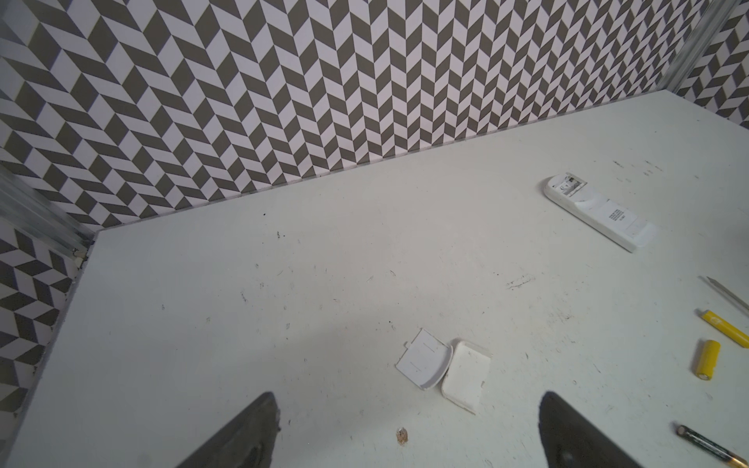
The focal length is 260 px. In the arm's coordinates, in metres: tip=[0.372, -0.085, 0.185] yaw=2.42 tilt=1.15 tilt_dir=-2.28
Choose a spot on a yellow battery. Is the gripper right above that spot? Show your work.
Yellow battery: at (711, 319)
Going straight down, the gripper lands at: (406, 453)
Error right in the picture ≈ 0.333 m
Error up in the picture ≈ 0.109 m
Picture right, in the arm's axes = (cos(yaw), sin(yaw)) = (cos(2.42), sin(2.42)) = (-0.751, 0.661)
Picture up, in the arm's axes = (-sin(yaw), cos(yaw)) = (-0.661, -0.751)
Move = error right × picture right + error up × picture up = 0.333 × (-0.751, 0.661) + 0.109 × (-0.661, -0.751) = (-0.322, 0.138) m
Target = tip + move = (0.372, -0.085) + (-0.322, 0.138) = (0.050, 0.053) m
Length of the move = √((-0.322)² + 0.138²) = 0.350 m
Lined up (within 0.02 m)? 0.350 ≥ 0.02, so no
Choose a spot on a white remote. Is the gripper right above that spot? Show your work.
White remote: at (570, 192)
Going straight down, the gripper lands at: (406, 453)
Error right in the picture ≈ 0.246 m
Error up in the picture ≈ 0.290 m
Picture right, in the arm's axes = (cos(yaw), sin(yaw)) = (cos(2.42), sin(2.42)) = (-0.751, 0.661)
Picture up, in the arm's axes = (-sin(yaw), cos(yaw)) = (-0.661, -0.751)
Move = error right × picture right + error up × picture up = 0.246 × (-0.751, 0.661) + 0.290 × (-0.661, -0.751) = (-0.376, -0.055) m
Target = tip + move = (0.372, -0.085) + (-0.376, -0.055) = (-0.004, -0.140) m
Length of the move = √((-0.376)² + (-0.055)²) = 0.380 m
Lined up (within 0.02 m)? 0.380 ≥ 0.02, so no
